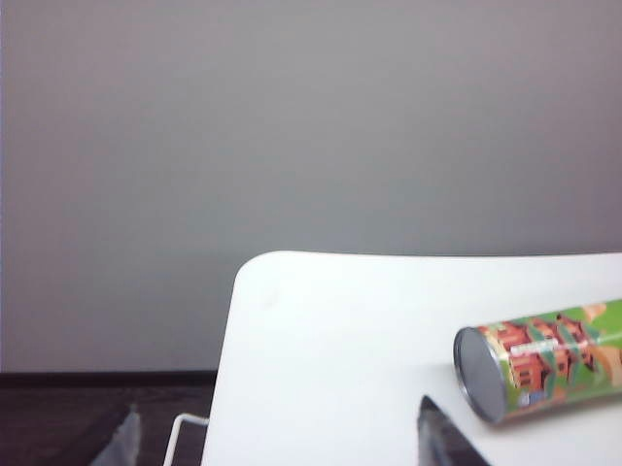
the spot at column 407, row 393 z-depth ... 34.7 cm
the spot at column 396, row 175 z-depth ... 82.8 cm
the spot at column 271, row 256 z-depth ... 50.2 cm
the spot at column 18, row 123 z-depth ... 76.8 cm
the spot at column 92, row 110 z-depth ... 75.6 cm
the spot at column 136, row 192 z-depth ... 84.7 cm
